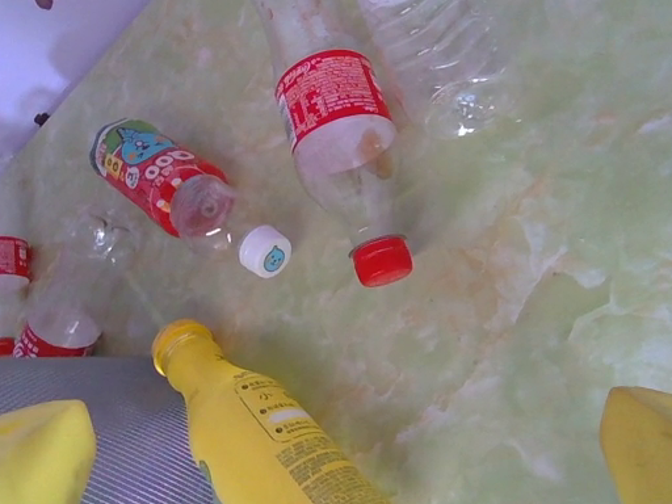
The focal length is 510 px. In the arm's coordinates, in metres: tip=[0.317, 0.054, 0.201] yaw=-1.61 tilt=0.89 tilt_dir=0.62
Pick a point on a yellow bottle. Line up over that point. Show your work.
Yellow bottle: pixel (281, 477)
Going straight down, the gripper lands at: (587, 363)
Error right in the picture ≈ -0.133 m
Error up in the picture ≈ -0.052 m
Picture right, in the arm's axes = (cos(yaw), sin(yaw)) = (cos(-1.61), sin(-1.61)) = (-0.039, -0.999)
Picture up, in the arm's axes = (-sin(yaw), cos(yaw)) = (0.999, -0.039)
Move = error right × picture right + error up × picture up = -0.133 × (-0.039, -0.999) + (-0.052) × (0.999, -0.039) = (-0.047, 0.135) m
New position = tip + move = (0.317, 0.054) + (-0.047, 0.135) = (0.270, 0.189) m
Length of the move = √((-0.047)² + 0.135²) = 0.143 m
Lined up before the move (within 0.02 m)? 0.143 ≥ 0.02, so no
